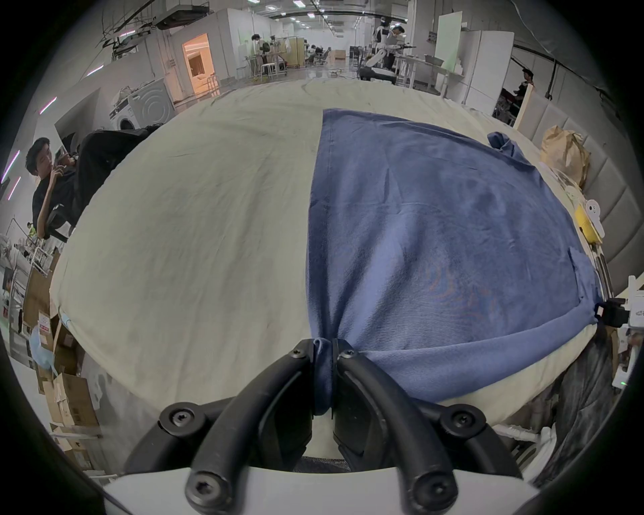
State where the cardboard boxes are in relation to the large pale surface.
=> The cardboard boxes are on the left, beside the pale surface and lower than it.
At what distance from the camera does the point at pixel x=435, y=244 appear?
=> I'd estimate 15.9cm.
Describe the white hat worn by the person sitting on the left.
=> The hat worn by the person on the left is dark, not white.
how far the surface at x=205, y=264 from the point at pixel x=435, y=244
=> That's roughly 21.8cm.
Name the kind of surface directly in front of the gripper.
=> A pale, cloth-covered table or bed
